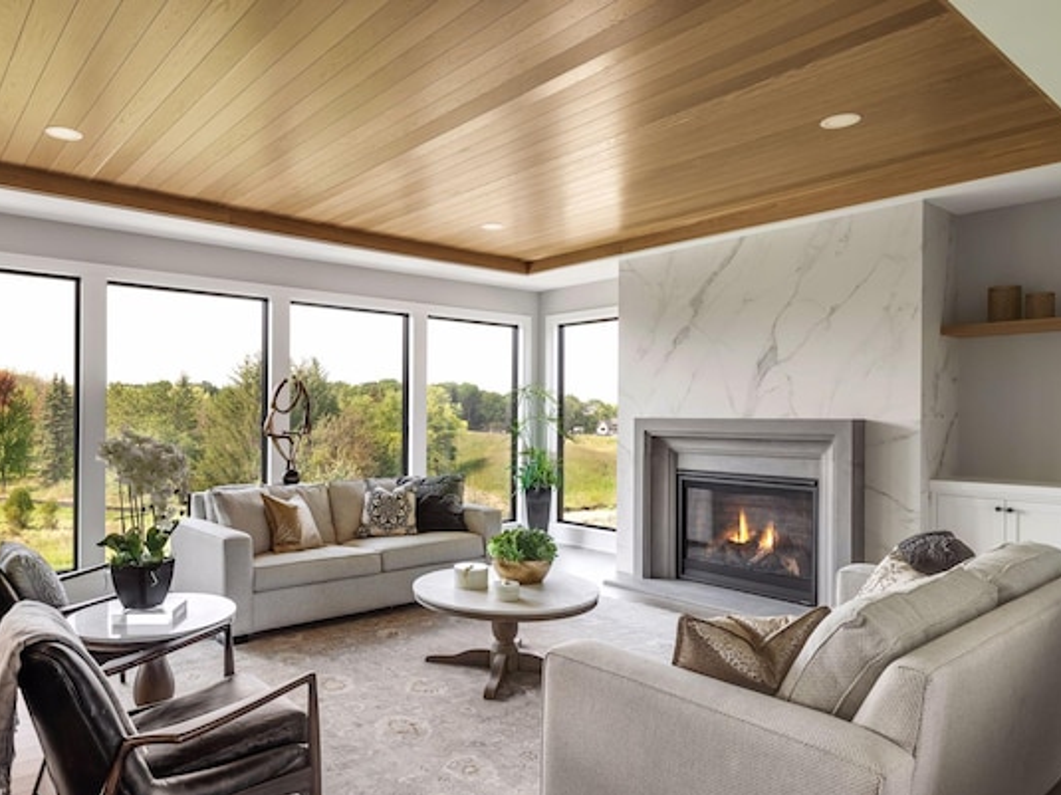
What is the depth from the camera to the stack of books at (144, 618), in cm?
309.1
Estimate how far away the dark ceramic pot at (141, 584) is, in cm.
312.3
